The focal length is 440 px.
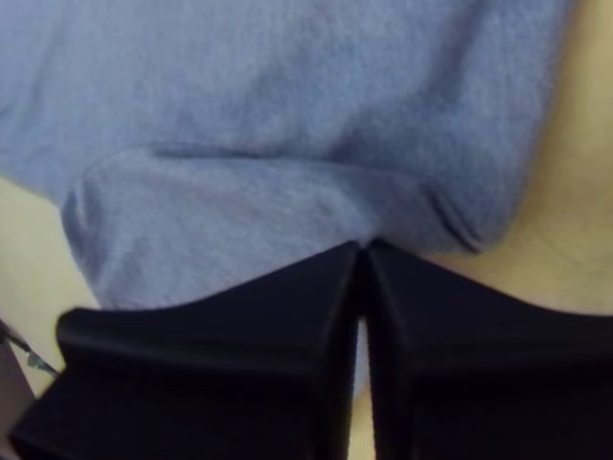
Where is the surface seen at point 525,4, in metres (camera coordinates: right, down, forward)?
(0.060, -0.061, 0.098)

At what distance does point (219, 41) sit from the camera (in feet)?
0.52

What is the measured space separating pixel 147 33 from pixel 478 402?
0.19 m

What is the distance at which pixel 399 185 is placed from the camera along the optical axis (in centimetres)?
12.8

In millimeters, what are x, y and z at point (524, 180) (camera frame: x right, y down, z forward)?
(65, -13, 119)

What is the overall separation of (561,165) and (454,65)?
0.04m

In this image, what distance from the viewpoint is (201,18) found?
0.16 metres

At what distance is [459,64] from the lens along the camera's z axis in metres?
0.11

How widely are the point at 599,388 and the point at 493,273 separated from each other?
0.10 metres

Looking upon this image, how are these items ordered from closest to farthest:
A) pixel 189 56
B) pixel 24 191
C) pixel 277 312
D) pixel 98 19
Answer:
pixel 277 312
pixel 189 56
pixel 98 19
pixel 24 191

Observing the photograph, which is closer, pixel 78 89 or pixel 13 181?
pixel 78 89

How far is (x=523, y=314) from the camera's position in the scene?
0.173 feet

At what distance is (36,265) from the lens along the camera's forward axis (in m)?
0.31

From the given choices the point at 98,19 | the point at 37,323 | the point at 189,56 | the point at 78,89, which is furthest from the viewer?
the point at 37,323

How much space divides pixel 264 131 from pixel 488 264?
9.2 cm

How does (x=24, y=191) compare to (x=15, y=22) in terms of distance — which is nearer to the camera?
(x=15, y=22)

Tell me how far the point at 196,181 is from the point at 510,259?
11.4cm

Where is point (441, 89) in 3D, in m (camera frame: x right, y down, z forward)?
(0.039, -0.040, 0.119)

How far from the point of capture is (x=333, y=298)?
0.217 feet

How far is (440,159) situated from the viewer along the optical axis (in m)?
0.13

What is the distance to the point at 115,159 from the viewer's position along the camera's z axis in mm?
185

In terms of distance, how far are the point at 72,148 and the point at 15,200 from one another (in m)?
0.12

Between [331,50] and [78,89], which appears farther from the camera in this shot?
[78,89]
